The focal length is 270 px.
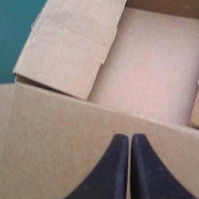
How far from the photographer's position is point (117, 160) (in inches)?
3.73

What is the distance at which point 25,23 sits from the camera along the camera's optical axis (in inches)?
18.97

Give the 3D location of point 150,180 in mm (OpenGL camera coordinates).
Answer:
(15, -24, -82)

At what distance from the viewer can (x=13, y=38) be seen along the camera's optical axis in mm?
478

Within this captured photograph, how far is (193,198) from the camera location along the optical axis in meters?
0.071

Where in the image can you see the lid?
(89, 145)

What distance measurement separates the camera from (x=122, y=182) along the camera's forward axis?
0.276 feet

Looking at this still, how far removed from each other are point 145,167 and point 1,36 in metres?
0.453

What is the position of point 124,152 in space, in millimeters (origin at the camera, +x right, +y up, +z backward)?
(9, -19, -100)

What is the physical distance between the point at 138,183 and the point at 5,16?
0.476 m

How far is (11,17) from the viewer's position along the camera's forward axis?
49.0 cm

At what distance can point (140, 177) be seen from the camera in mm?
85

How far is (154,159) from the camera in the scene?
3.74 inches
